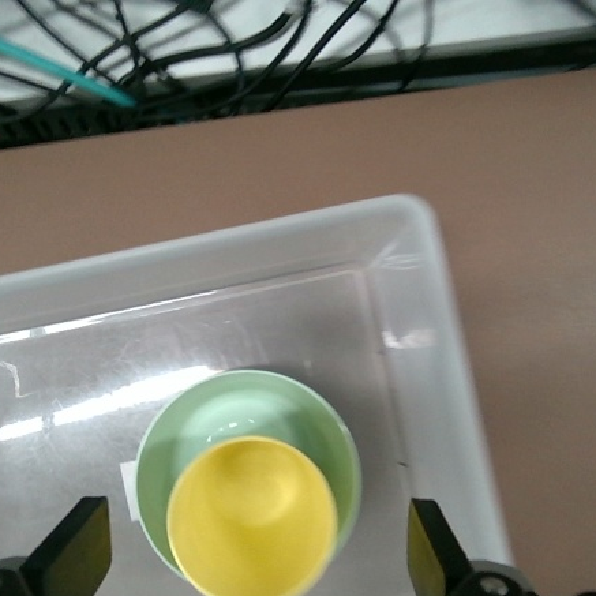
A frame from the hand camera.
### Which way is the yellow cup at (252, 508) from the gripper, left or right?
left

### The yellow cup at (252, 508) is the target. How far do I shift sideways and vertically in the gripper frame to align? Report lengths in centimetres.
left by 1, down by 5

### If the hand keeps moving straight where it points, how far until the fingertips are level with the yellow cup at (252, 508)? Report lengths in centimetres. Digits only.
13

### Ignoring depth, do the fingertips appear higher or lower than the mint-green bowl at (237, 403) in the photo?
lower

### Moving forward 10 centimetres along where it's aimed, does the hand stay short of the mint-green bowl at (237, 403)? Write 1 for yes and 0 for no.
1

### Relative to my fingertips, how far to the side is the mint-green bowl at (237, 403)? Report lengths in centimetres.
left by 2

